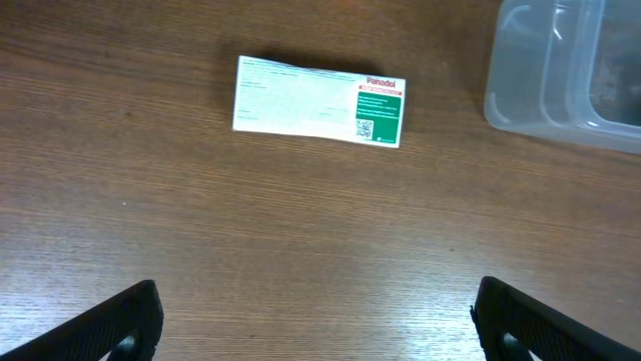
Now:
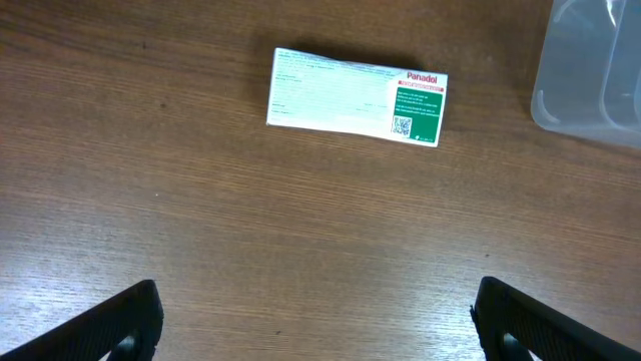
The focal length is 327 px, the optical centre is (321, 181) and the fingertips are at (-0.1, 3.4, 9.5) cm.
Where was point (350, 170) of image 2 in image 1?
[318, 173]
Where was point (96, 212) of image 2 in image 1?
[60, 223]
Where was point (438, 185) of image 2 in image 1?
[402, 184]
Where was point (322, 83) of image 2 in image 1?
[286, 89]
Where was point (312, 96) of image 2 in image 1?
[278, 102]
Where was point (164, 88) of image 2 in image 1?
[129, 97]
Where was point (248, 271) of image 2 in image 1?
[221, 276]
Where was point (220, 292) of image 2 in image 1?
[193, 298]
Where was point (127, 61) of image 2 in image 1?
[90, 70]
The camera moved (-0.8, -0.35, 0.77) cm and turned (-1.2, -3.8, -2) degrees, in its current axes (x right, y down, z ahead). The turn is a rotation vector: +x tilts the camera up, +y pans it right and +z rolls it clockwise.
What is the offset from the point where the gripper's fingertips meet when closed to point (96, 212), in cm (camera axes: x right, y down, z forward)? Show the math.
Same point in image 1: (60, 223)
Lens distortion: small
With the camera's turn undone = (60, 223) rotated by (1.2, 3.8, 2) degrees = (93, 206)
Disparity in y = 206 - 212 = -6 px, too small to triangulate
Depth by eye ~ 24.2 cm
Right of the camera ~ -16.9 cm
Down from the camera ~ 2.3 cm
Offset = (right, down, depth) - fingertips = (-16.9, 2.3, 24.2) - (-0.1, 3.4, 9.5) = (-16.8, -1.1, 14.7) cm
Is that point where the fingertips would close? no
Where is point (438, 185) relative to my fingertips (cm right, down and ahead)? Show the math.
Same point in image 1: (402, 184)
Lens distortion: small
With the camera's turn undone = (402, 184) rotated by (1.2, 3.8, 2) degrees = (425, 180)
Disparity in x = 425 - 438 = -13 px
Pixels from centre = 425 - 321 = 104 px
Depth = (focal length * move right - pixels from centre * move ahead) / disparity = (327 * (-0.8) - 104 * 0.77) / (-13) = (-261.6 - 80.08) / (-13) = -341.68 / (-13) = 26.3 cm
Right of the camera = (x - centre x) * depth / focal length = (438 - 321) * 26.3 / 327 = 9.4 cm
Down from the camera = (y - centre y) * depth / focal length = (185 - 181) * 26.3 / 327 = 0.3 cm
Offset = (right, down, depth) - fingertips = (9.4, 0.3, 26.3) - (-0.1, 3.4, 9.5) = (9.5, -3.1, 16.8) cm
Is that point where the fingertips would close? no
